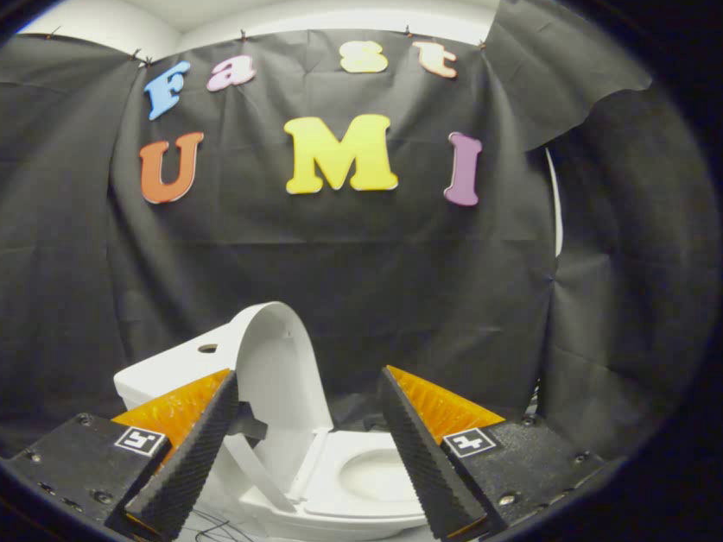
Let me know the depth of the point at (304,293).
Roughly 104.1 cm.
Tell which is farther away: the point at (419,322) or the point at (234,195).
The point at (419,322).
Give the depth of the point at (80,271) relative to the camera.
Roughly 69.0 cm.
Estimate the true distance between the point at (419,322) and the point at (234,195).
Roughly 92.3 cm.
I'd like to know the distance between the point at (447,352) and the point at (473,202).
Roughly 70.3 cm.
